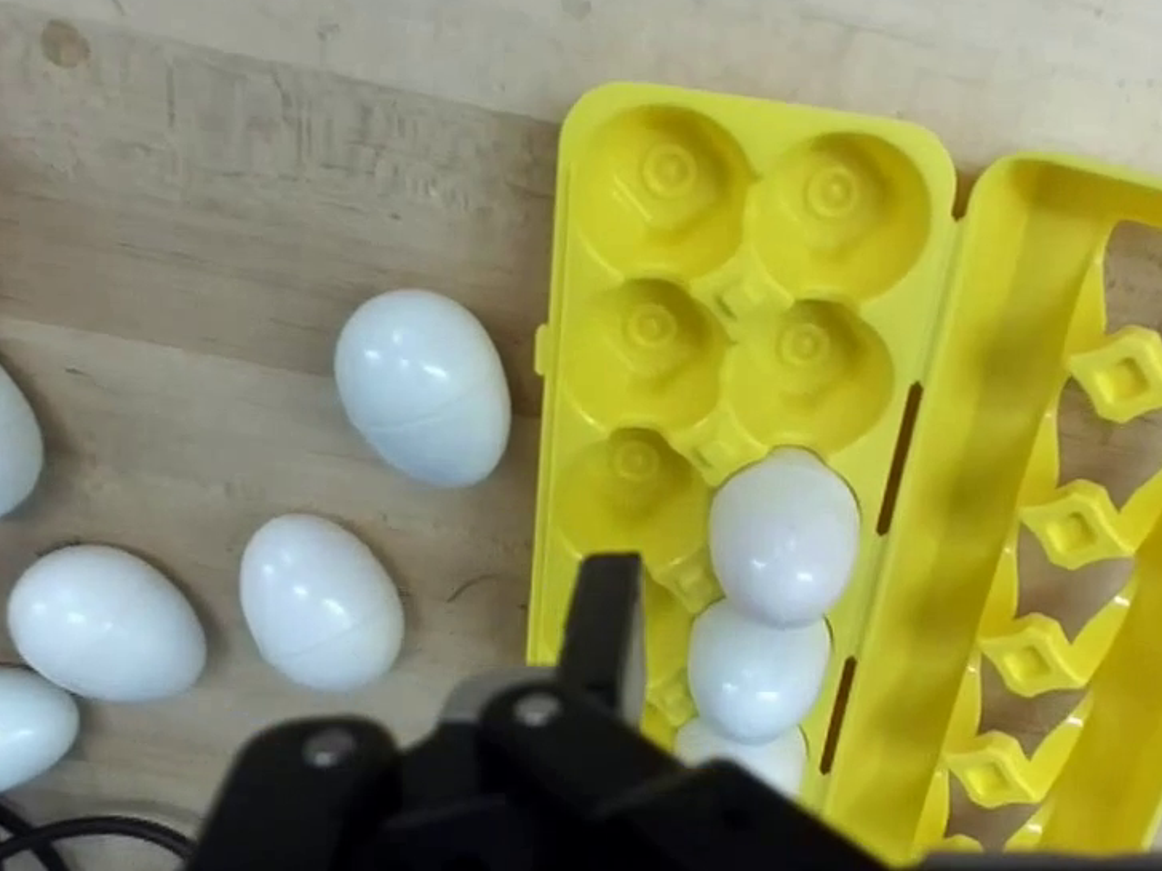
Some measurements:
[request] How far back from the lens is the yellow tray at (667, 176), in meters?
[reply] 0.321 m
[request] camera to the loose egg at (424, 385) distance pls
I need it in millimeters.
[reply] 321 mm
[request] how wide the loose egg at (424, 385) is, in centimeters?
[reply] 4.4 cm
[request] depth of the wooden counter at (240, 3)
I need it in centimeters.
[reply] 30.9 cm
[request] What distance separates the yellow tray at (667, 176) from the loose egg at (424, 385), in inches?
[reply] 3.5 in
